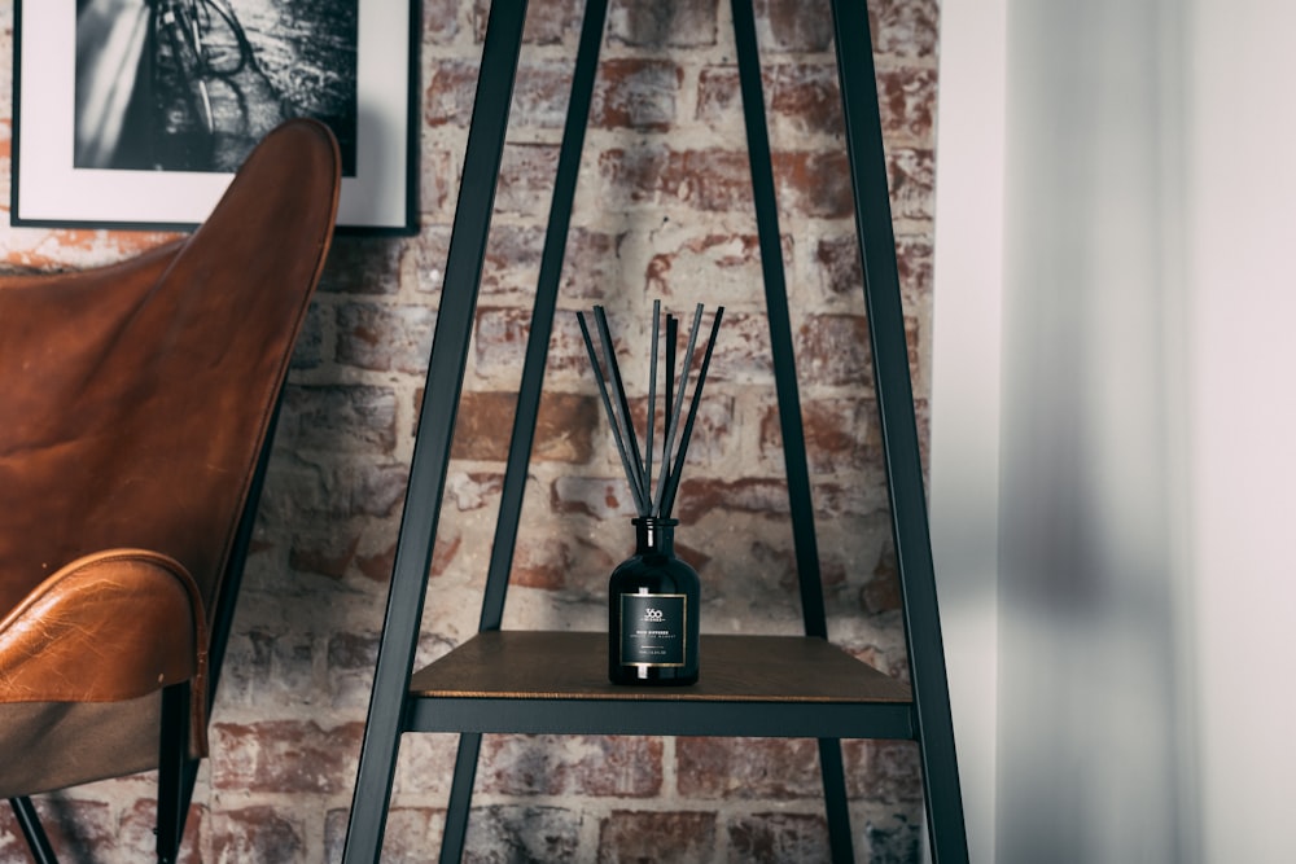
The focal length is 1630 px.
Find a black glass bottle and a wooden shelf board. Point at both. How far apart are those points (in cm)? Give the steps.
Black glass bottle: pixel (653, 612), depth ≈ 109.2 cm
Wooden shelf board: pixel (717, 670), depth ≈ 117.2 cm
Offset across the image ≈ 6.9 cm
Depth offset = 117.2 - 109.2 = 8.0 cm
Straight-line distance = √(offset across the image² + depth offset²) = √(6.9² + 8.0²) = 10.6 cm
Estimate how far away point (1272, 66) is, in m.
0.983
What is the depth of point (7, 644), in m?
1.023
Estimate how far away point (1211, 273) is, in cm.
104.9
